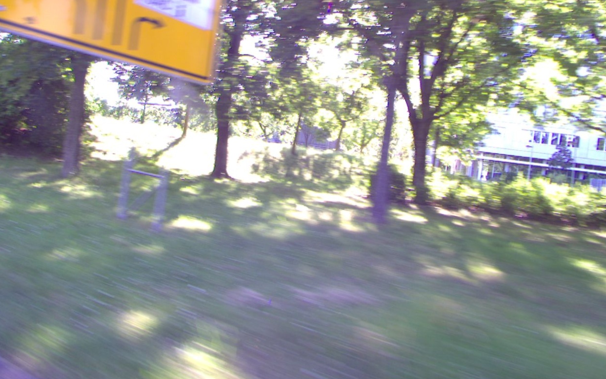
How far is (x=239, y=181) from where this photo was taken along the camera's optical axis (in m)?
17.4

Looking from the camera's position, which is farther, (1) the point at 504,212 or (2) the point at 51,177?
(1) the point at 504,212

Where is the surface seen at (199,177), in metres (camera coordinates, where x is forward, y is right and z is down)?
(16.56, -3.56, -0.40)

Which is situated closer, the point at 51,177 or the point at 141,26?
the point at 141,26

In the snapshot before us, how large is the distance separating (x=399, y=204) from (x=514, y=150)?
197 ft

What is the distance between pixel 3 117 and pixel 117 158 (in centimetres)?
464

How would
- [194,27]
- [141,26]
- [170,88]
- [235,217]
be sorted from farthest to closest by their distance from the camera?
[170,88], [235,217], [194,27], [141,26]

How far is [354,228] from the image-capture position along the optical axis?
882 centimetres

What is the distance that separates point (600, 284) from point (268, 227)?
484cm

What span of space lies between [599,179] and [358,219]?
64098mm

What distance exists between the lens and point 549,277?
6713mm

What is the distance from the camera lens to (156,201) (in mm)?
9669

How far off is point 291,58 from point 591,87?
14.2 m

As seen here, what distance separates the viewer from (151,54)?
6204mm

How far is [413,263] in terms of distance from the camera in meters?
6.76

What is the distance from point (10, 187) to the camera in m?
8.83

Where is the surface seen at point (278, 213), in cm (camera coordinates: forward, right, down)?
(939, -48, 44)

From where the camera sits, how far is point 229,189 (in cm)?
1422

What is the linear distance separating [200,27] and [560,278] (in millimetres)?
6083

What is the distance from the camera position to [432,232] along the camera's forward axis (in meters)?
9.60

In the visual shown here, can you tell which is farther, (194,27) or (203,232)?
(203,232)

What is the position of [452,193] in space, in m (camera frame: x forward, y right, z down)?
(16.05, 4.93, 0.10)

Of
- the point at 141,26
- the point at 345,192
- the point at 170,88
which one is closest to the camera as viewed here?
the point at 141,26
